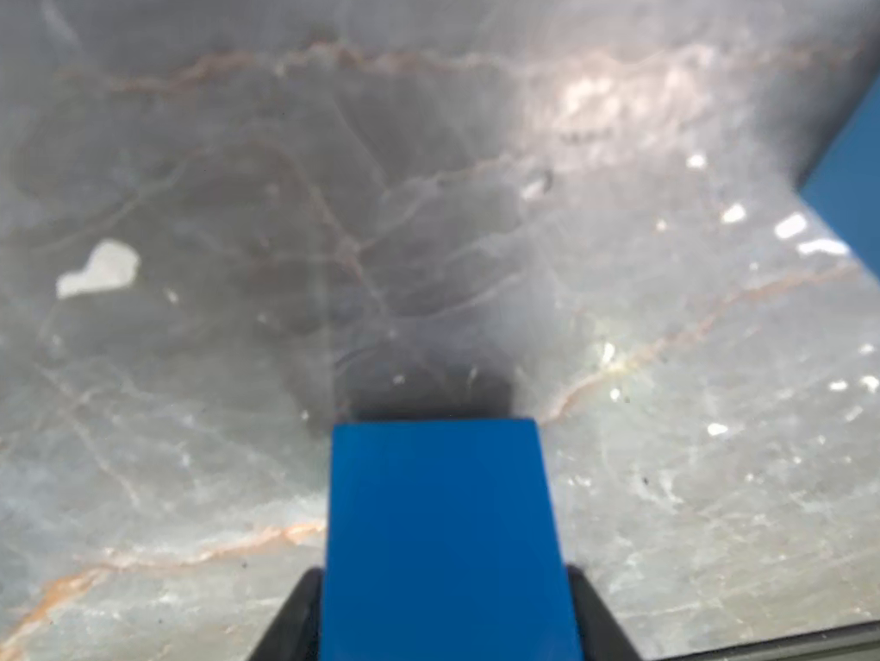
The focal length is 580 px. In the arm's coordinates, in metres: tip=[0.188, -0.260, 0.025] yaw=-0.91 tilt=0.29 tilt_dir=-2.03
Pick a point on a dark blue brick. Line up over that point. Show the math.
Dark blue brick: pixel (436, 502)
Going straight down, the gripper lands at: (425, 486)
Gap right in the picture ≈ 0.001 m
Gap up in the picture ≈ 0.024 m (measured parallel to the ground, though from here the point appears below the landing spot)
Picture right, in the arm's axes = (cos(yaw), sin(yaw)) = (cos(-0.91), sin(-0.91)) = (0.614, -0.790)
Picture up, in the arm's axes = (-sin(yaw), cos(yaw)) = (0.790, 0.614)
Move = gap right * picture right + gap up * picture up = 0.001 * (0.614, -0.790) + 0.024 * (0.790, 0.614) = (0.020, 0.014) m
New position = tip + move = (0.188, -0.260) + (0.020, 0.014) = (0.208, -0.246) m
Length of the move = sqrt(0.020^2 + 0.014^2) = 0.024 m
Lined up before the move (within 0.02 m)? 0.024 >= 0.02, so no
